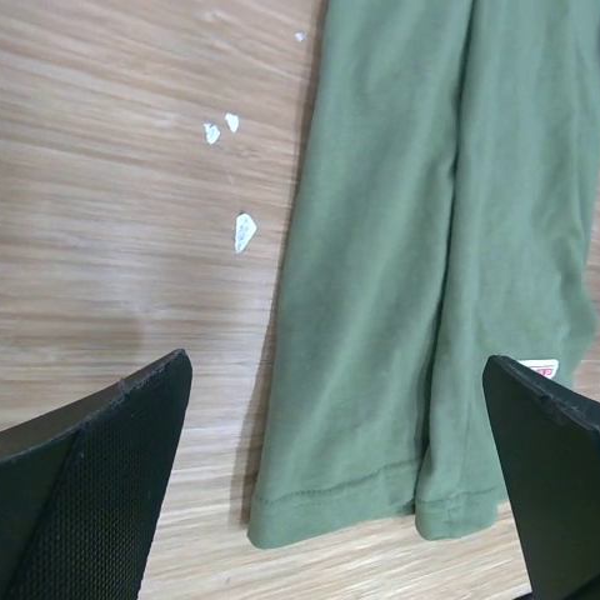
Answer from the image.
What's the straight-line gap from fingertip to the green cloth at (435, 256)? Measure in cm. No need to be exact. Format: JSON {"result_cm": 12}
